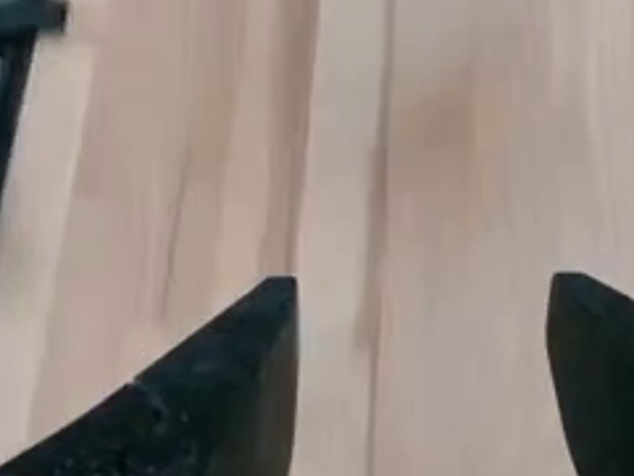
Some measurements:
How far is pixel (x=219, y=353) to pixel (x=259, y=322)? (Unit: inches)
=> Around 0.4 in.
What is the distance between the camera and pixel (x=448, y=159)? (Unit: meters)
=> 0.476 m.
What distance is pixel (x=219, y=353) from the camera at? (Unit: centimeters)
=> Somewhere near 8.1 cm.
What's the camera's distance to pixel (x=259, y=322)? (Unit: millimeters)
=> That's 90 mm.
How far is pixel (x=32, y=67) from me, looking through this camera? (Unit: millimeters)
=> 539 mm from the camera.
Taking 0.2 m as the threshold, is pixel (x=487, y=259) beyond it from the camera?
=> Yes.
